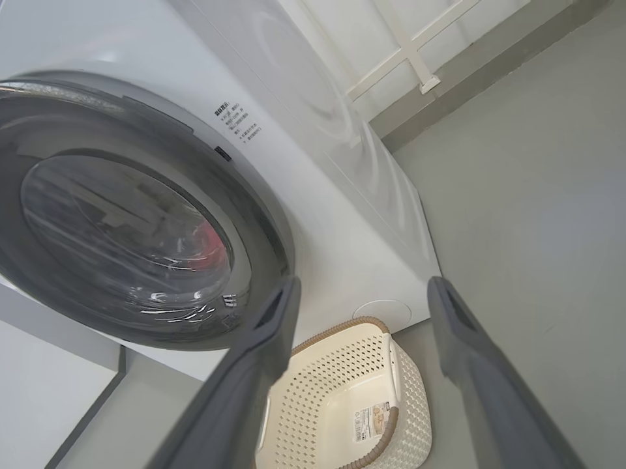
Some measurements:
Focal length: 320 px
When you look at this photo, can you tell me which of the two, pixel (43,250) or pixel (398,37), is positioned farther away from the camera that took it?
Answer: pixel (398,37)
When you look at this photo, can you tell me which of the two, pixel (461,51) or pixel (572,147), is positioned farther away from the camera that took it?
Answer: pixel (461,51)
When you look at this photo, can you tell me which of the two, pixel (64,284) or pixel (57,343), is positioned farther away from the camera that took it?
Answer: pixel (57,343)
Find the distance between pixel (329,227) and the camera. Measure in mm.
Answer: The depth is 427 mm.
